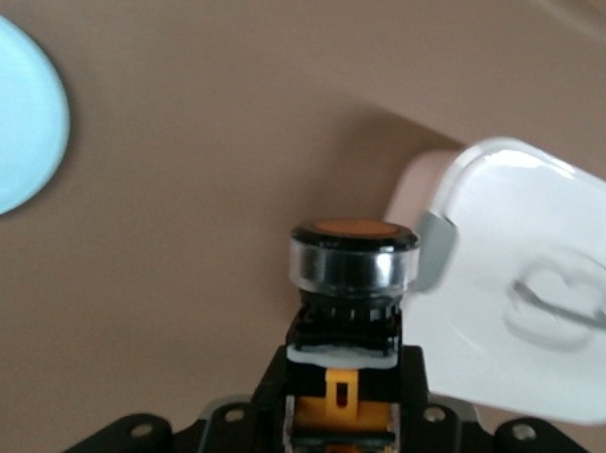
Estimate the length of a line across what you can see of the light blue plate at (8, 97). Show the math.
Real size ≈ 15.6 cm
Edge pixels: (9, 23), (9, 209)
Apparent size = 209 - 23 = 186 px
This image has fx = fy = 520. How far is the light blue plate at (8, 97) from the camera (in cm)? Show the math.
Depth = focal length · real size / apparent size = 520 · 15.6 / 186 = 43.6 cm
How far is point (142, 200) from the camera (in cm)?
48.9
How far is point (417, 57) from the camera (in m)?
0.553
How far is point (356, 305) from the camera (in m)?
0.130
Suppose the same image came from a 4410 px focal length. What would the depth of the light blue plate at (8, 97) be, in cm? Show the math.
Depth = focal length · real size / apparent size = 4410 · 15.6 / 186 = 369.9 cm
